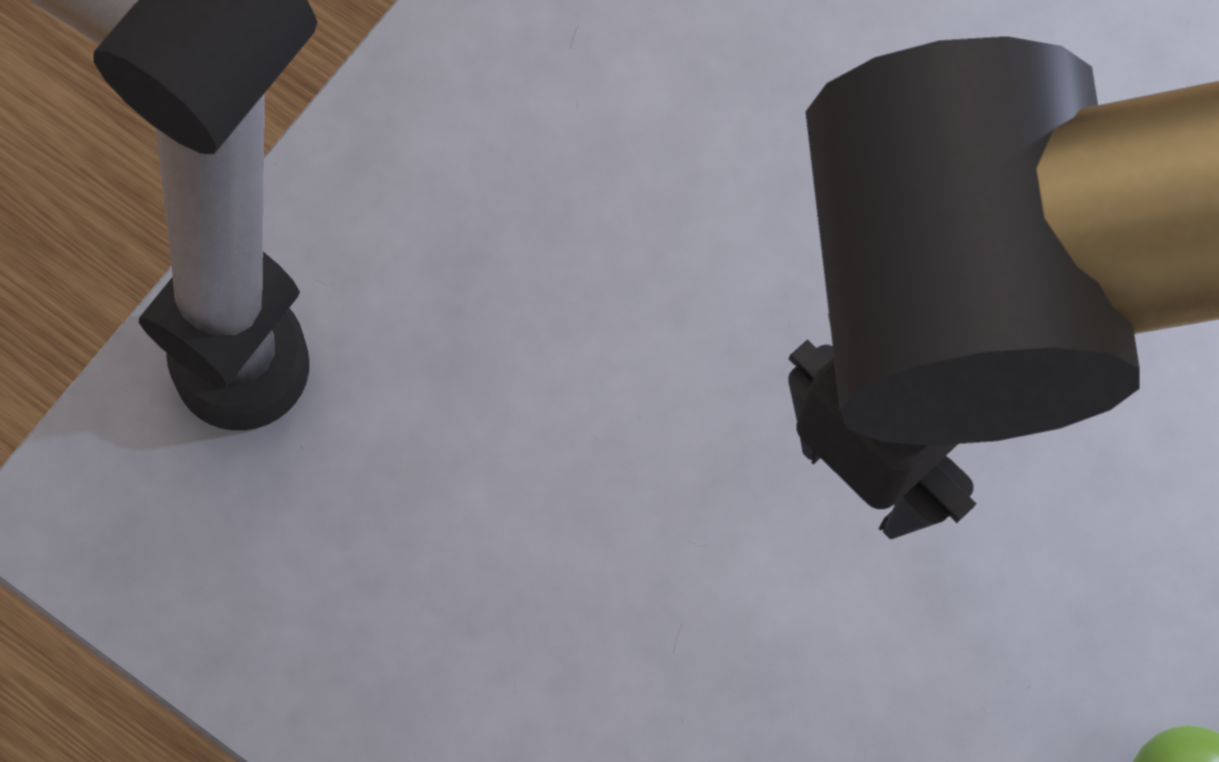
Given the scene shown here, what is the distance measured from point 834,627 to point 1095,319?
57.6 cm

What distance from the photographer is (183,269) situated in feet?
3.907

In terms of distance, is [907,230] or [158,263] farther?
[158,263]

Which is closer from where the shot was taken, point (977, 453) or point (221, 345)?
point (221, 345)

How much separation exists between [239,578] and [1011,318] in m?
0.671

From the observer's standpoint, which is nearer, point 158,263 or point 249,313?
point 249,313

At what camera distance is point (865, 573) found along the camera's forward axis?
137.9cm

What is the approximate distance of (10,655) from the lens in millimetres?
2015

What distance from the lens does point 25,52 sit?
218.9 centimetres

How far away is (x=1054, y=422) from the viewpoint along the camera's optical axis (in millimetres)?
883

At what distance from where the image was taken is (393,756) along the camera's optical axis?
1342 millimetres

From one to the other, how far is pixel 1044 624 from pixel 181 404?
1.642 feet

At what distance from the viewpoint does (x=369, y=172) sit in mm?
1452

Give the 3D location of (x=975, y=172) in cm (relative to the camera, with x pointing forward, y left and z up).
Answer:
(82.3, -12.2, 6.9)

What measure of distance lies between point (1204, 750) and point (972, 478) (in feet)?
0.667

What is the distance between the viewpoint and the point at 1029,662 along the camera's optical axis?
1.365 metres

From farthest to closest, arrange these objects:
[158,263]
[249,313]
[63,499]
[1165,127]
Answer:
1. [158,263]
2. [63,499]
3. [249,313]
4. [1165,127]

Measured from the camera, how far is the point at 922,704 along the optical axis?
135.6 cm

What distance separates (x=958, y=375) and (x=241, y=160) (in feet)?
1.158

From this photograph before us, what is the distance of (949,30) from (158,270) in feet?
2.877

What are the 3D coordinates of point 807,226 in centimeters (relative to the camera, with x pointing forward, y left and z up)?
(144.6, -11.6, 9.1)

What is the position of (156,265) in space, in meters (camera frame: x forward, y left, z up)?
(2.127, 0.389, 0.100)

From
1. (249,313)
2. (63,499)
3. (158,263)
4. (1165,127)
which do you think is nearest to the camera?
(1165,127)
